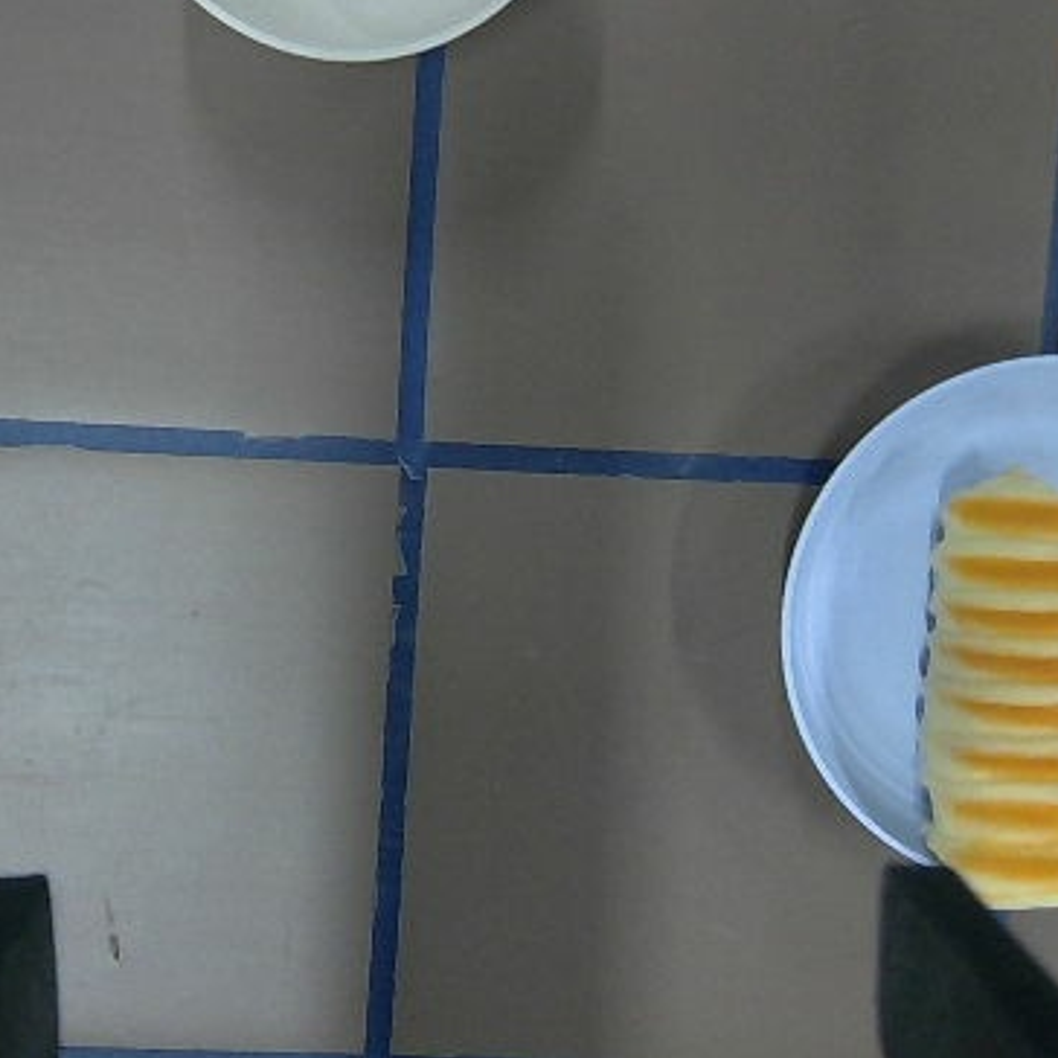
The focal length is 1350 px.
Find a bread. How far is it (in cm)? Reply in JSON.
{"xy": [1021, 742], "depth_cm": 47.0}
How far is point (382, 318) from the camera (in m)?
0.504
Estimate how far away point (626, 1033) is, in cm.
52.7
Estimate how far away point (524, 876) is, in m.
0.521
